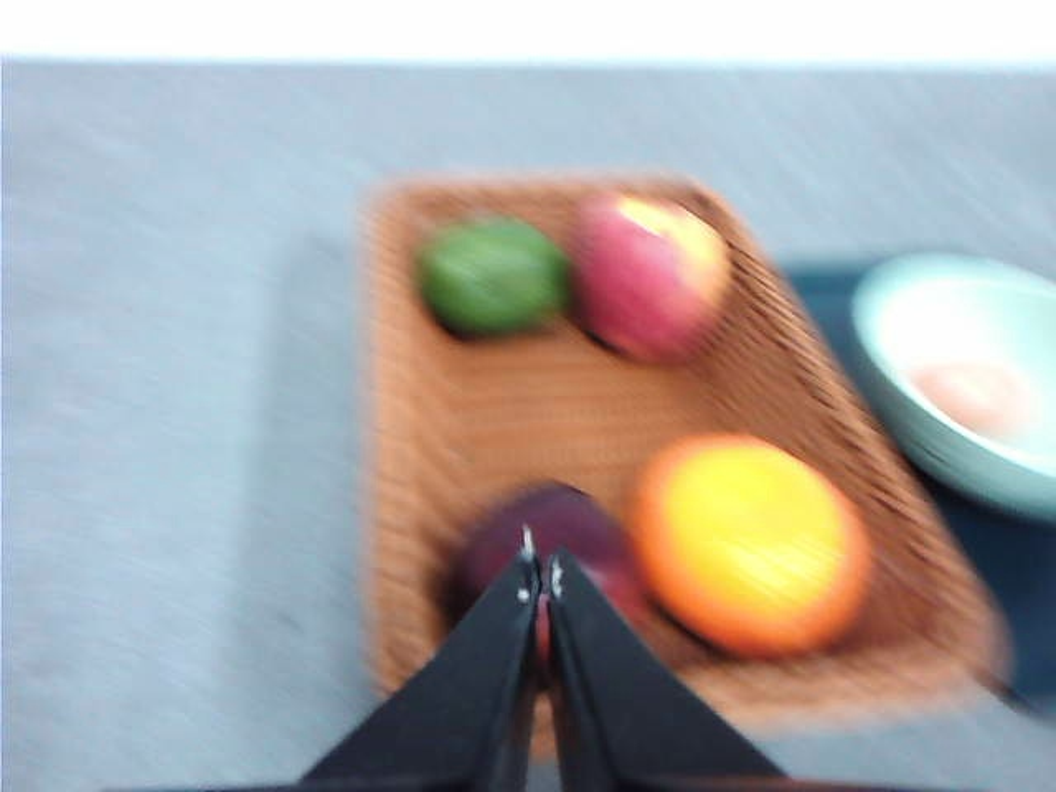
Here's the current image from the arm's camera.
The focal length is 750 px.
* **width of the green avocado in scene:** 0.074 meters
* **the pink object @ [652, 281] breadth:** 0.077 meters
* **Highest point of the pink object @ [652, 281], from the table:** 0.081 meters
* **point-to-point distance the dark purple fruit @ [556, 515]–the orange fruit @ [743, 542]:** 0.063 meters
